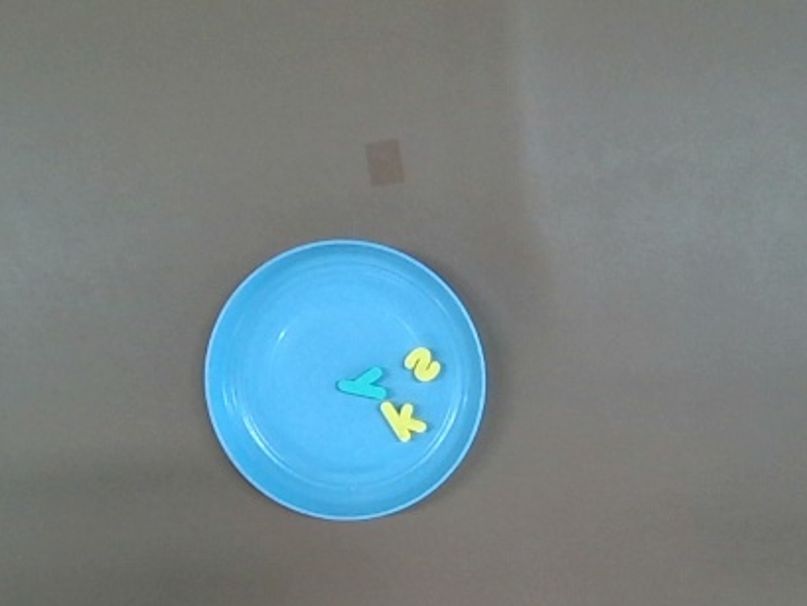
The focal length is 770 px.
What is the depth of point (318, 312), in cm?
55.2
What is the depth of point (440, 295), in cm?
53.8
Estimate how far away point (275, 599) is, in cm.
58.5
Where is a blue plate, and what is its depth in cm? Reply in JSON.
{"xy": [336, 310], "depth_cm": 55.2}
